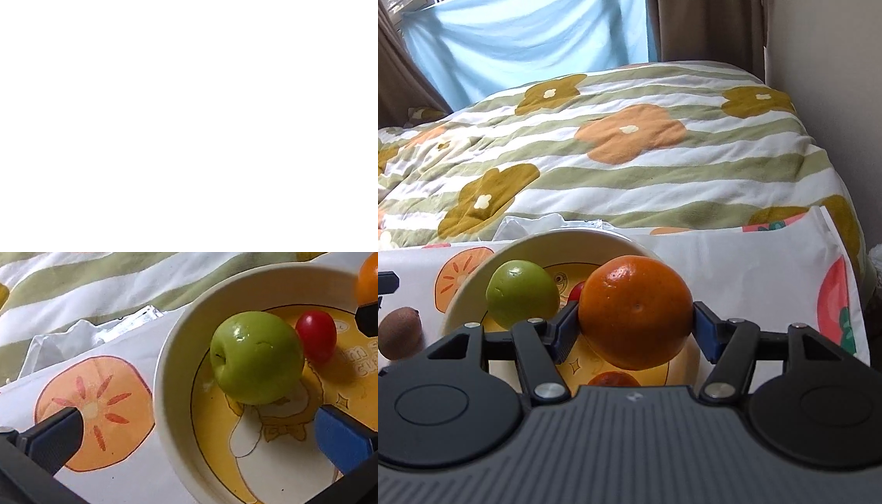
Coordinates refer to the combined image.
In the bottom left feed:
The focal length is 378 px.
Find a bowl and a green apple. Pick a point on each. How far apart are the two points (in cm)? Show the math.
Bowl: pixel (167, 379), depth ≈ 21.8 cm
Green apple: pixel (256, 358), depth ≈ 20.5 cm
Gap in the image plane ≈ 5.2 cm
Depth gap = 21.8 - 20.5 = 1.3 cm
Total distance = √(gap in the image plane² + depth gap²) = √(5.2² + 1.3²) = 5.4 cm
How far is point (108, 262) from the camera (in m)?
0.62
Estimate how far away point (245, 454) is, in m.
0.21
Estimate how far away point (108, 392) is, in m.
0.25
